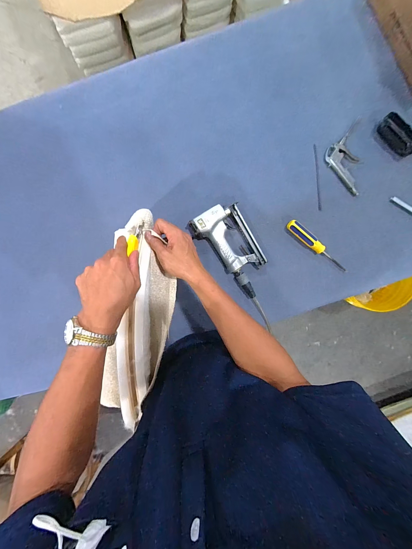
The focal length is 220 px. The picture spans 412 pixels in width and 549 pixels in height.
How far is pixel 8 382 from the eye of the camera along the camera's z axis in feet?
2.060

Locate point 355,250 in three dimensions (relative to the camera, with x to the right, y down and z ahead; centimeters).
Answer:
(41.3, -6.7, 59.9)

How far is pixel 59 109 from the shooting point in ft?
1.851

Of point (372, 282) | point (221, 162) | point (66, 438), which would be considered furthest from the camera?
point (372, 282)

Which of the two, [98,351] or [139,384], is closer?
[98,351]

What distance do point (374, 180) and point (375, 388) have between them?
1.346 metres

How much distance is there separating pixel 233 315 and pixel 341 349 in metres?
1.332

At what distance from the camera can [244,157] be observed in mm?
566

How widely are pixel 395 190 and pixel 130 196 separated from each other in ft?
2.317

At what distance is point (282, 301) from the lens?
603mm

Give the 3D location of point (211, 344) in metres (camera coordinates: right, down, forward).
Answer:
(0.013, 0.158, 0.488)

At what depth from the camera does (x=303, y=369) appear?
133.5cm

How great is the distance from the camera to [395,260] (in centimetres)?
60.9

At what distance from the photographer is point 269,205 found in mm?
589

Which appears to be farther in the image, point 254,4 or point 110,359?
point 254,4

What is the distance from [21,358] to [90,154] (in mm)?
605

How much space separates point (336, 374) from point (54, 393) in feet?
4.997

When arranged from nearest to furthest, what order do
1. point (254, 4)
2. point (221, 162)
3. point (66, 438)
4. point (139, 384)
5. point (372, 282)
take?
point (66, 438) < point (139, 384) < point (221, 162) < point (372, 282) < point (254, 4)

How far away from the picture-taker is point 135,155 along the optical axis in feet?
1.929

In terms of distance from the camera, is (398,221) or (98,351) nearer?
(98,351)

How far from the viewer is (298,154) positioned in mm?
568

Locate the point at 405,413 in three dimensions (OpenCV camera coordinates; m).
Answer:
(1.140, 0.796, 1.238)

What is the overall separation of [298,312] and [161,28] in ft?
3.883
